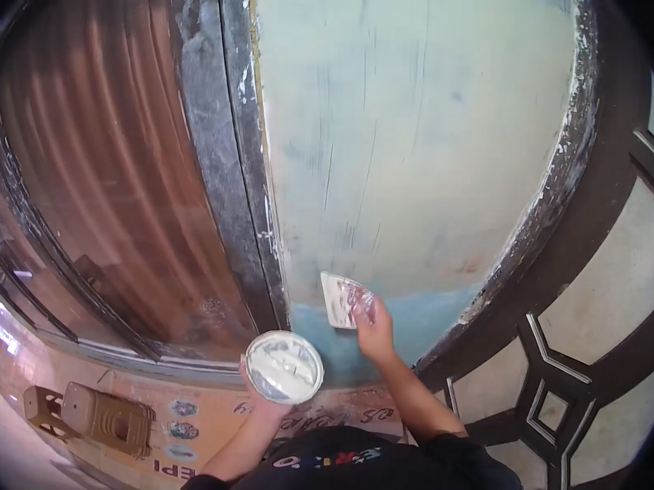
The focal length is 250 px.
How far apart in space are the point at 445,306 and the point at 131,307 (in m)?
1.535

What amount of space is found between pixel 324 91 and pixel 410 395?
1.648 feet

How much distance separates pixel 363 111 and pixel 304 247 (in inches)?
10.59

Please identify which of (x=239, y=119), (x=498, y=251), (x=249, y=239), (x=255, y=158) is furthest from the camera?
(x=498, y=251)

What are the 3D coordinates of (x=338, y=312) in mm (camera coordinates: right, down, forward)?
(24, 134, 487)

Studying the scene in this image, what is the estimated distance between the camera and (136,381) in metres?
1.209

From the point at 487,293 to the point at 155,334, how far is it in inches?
76.33

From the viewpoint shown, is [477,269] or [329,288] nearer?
[329,288]

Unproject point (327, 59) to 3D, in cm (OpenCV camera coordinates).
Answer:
(0.6, -22.8, 24.8)

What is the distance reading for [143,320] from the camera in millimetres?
1216

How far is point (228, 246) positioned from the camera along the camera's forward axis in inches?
18.55

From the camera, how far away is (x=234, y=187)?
0.379m

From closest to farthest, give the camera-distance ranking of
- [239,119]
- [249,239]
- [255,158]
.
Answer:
[239,119], [255,158], [249,239]

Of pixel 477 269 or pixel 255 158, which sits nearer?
pixel 255 158

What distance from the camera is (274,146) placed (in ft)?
1.080

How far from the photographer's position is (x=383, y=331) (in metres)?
0.415

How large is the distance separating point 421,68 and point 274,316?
2.131ft

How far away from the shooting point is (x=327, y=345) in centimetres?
81.5

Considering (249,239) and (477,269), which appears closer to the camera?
(249,239)

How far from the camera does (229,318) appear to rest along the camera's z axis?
1452 millimetres

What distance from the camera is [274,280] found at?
21.26 inches

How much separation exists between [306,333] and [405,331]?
39.1 centimetres

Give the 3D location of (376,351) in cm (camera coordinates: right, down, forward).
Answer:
(8.9, 18.5, 40.4)
